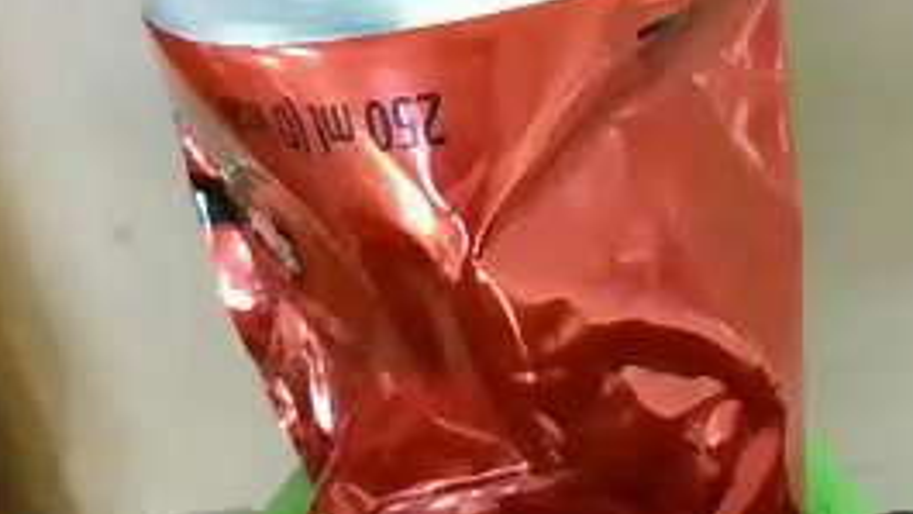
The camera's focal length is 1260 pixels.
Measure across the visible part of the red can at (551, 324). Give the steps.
True size ~ 4.7 cm
Endpoints: (267, 376), (796, 280)
Size in the image = sqrt((796 - 267)**2 + (376 - 280)**2) = 538 px
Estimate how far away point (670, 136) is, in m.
0.100
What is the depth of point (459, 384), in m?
0.103
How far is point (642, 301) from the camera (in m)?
0.101
